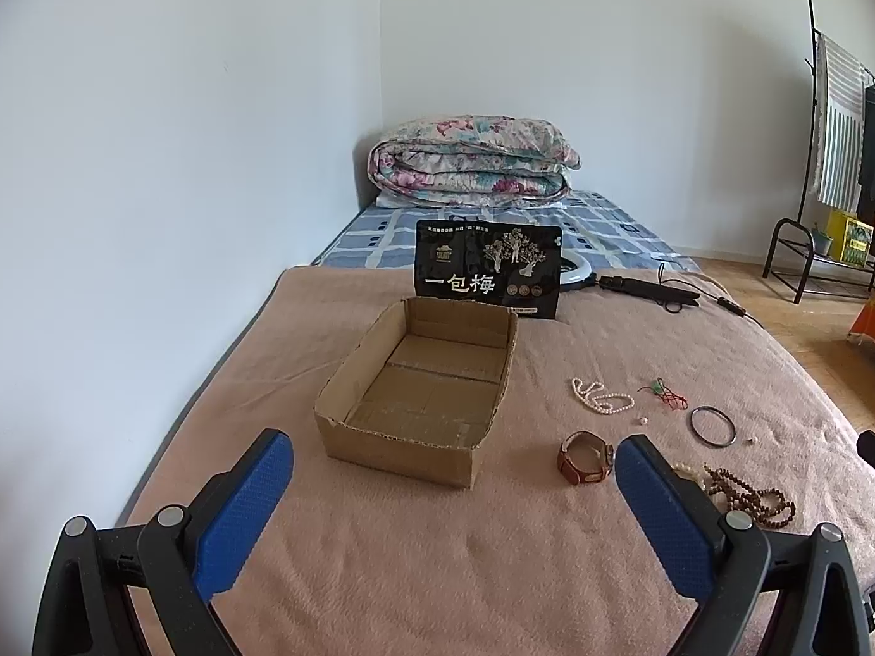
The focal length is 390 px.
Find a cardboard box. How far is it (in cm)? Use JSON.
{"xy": [411, 403], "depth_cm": 45.2}
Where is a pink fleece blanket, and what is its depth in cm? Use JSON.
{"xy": [524, 591], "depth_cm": 25.6}
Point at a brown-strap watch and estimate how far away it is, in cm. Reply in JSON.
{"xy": [583, 457], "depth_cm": 37.6}
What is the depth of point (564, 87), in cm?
151.2
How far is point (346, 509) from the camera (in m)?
0.327
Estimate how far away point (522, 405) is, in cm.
45.0
